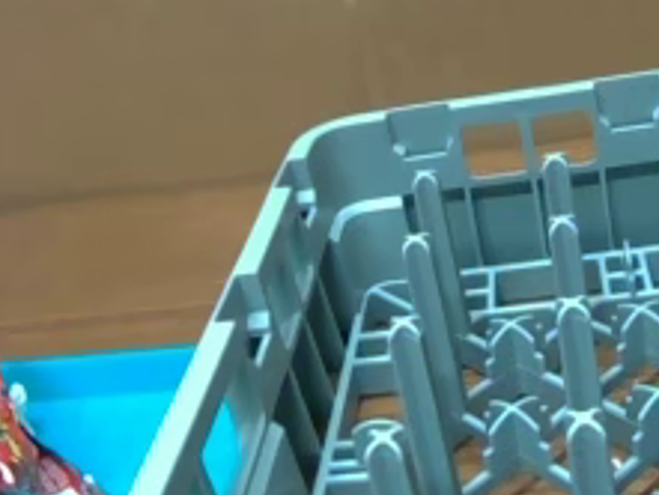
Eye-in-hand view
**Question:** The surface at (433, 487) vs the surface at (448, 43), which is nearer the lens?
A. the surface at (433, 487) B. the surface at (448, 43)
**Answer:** A

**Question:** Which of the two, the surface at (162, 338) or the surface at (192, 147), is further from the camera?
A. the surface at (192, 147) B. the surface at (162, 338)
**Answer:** A

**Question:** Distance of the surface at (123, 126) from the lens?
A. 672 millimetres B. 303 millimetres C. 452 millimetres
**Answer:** A

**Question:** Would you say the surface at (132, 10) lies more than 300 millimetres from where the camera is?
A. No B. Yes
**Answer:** B

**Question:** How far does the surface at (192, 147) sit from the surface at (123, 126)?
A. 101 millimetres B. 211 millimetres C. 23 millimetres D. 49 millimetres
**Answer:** D

